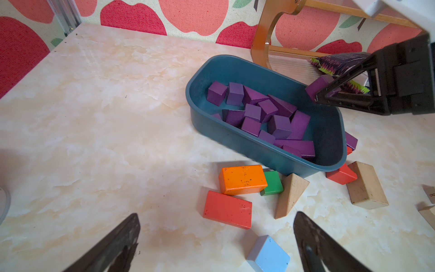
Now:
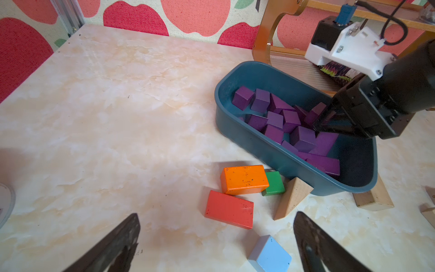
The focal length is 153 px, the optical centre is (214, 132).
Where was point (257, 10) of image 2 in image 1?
[256, 9]
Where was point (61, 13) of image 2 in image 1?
[58, 12]
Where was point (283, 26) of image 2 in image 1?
[282, 26]
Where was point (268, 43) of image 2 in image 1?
[267, 43]
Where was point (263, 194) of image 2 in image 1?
[261, 193]
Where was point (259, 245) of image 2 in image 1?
[257, 245]
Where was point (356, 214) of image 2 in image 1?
[354, 213]
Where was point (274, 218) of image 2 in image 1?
[273, 218]
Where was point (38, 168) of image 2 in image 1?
[34, 169]
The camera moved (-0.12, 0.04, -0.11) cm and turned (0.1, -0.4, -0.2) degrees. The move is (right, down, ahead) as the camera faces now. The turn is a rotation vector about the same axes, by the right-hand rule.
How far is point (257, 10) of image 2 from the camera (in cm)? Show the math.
Same point in image 1: (256, 9)
Lens distortion: small, but non-square pixels can throw off triangulation
Depth ≈ 43.1 cm
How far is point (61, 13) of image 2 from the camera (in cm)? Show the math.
Same point in image 1: (58, 12)
Lens distortion: small, but non-square pixels can throw off triangulation
Depth ≈ 39.0 cm
